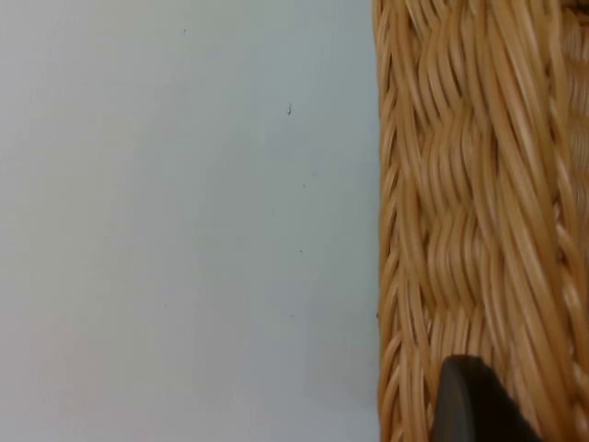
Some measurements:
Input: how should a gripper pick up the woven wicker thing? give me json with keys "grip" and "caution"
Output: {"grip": "close gently around the thick woven rim", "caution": "don't squeeze hard or snag the strands, since they could bend or crack"}
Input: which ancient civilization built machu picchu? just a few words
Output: the inca
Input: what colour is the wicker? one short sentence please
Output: the wicker is a golden brown colour.
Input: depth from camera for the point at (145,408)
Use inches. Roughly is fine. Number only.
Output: 10
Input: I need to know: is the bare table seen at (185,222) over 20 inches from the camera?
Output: no
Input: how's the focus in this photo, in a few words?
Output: a bit soft, blurrier up close
